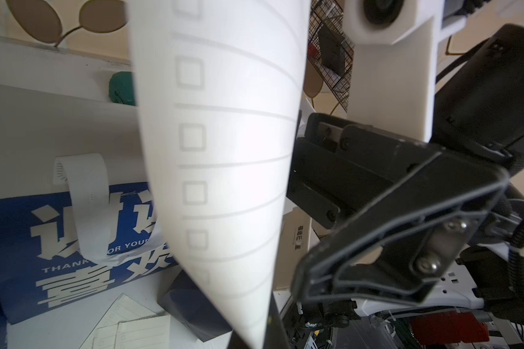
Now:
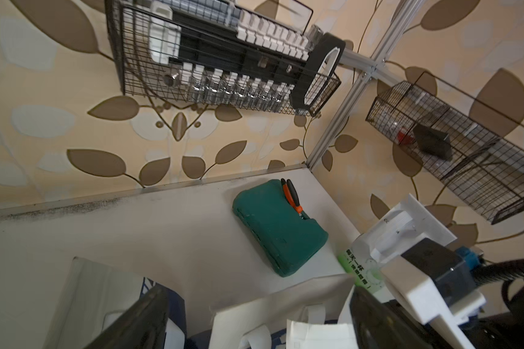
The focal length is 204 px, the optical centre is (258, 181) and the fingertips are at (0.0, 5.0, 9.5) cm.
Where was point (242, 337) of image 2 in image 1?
[57, 160]
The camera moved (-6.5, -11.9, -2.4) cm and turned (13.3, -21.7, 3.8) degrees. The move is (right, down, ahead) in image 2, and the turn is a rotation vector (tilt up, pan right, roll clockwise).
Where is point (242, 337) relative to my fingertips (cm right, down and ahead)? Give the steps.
In image 1: (57, 160)
Lens distortion: small, but non-square pixels can throw off triangulation
Depth by eye ≈ 21.6 cm
Right of the camera ≈ -1.7 cm
Down from the camera ≈ 15.5 cm
From the fingertips = (right, down, depth) − fingertips = (-1.7, 15.5, 21.6) − (0.0, 5.0, 9.5) = (-1.7, 10.5, 12.1) cm
If I closed now, would that point be between the fingertips? no
